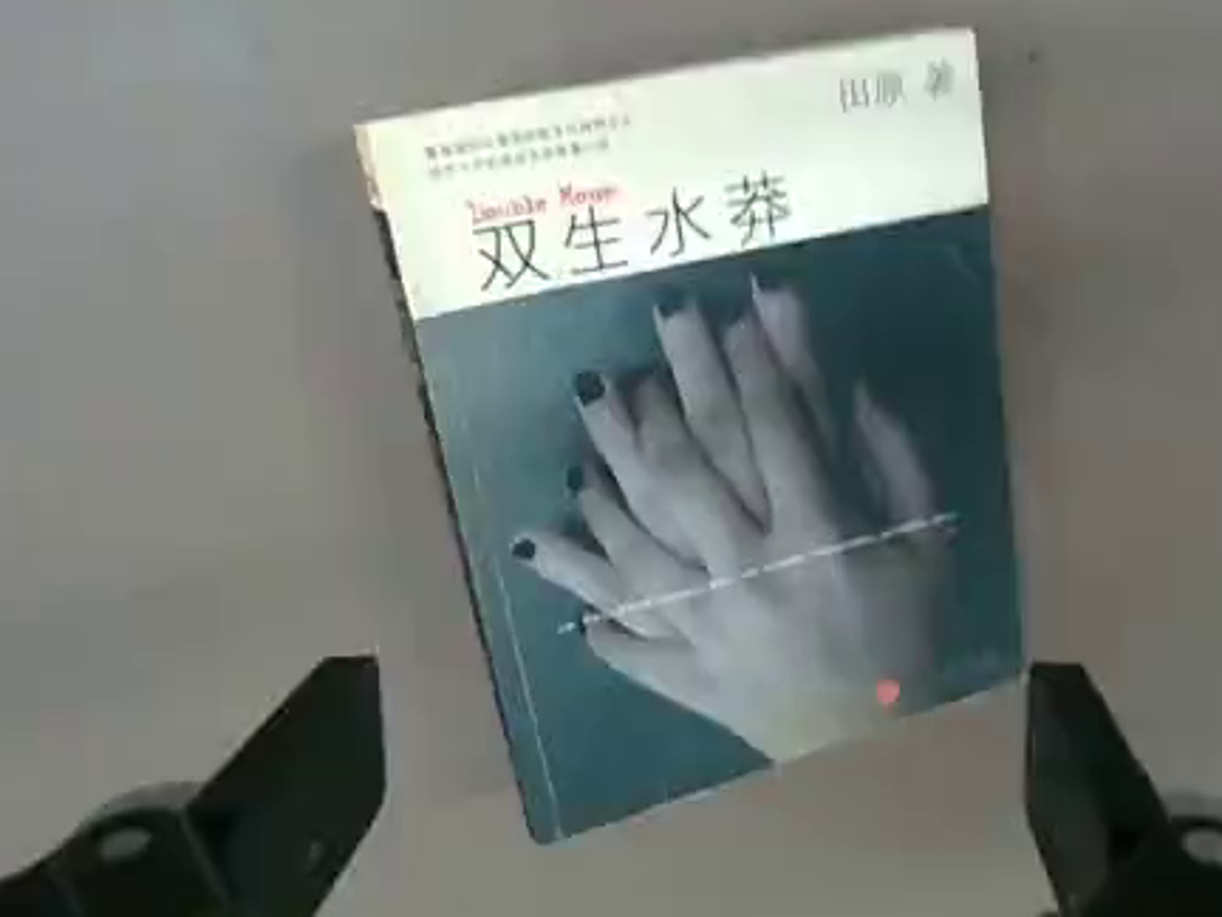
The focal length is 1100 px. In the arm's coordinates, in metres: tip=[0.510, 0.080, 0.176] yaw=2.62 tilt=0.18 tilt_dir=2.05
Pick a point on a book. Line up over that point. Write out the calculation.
Book: at (697, 292)
Where the gripper would land: (663, 382)
Offset right in the image ≈ 0.010 m
Offset up in the image ≈ 0.025 m
Image right, in the arm's axes = (cos(yaw), sin(yaw)) = (cos(2.62), sin(2.62)) = (-0.867, 0.498)
Image up, in the arm's axes = (-sin(yaw), cos(yaw)) = (-0.498, -0.867)
Move = offset right * image right + offset up * image up = 0.010 * (-0.867, 0.498) + 0.025 * (-0.498, -0.867) = (-0.021, -0.017) m
Goal = tip + move = (0.510, 0.080) + (-0.021, -0.017) = (0.489, 0.063) m
Length of the move = sqrt((-0.021)^2 + (-0.017)^2) = 0.027 m
Lined up to begin with (within 0.02 m)? 0.027 >= 0.02, so no
